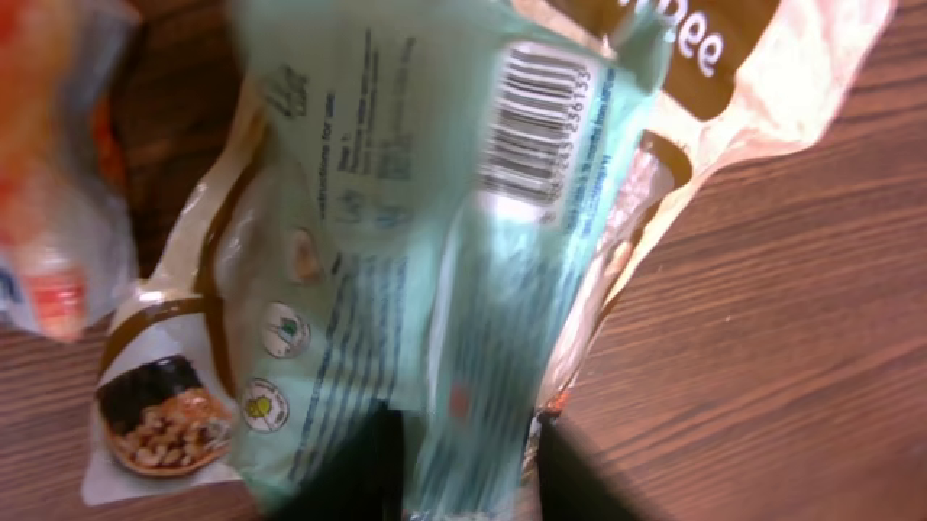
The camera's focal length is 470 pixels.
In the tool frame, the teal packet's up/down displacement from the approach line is 6 cm up.
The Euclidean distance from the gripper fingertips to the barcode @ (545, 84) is 7 cm.
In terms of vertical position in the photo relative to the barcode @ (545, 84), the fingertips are further down.
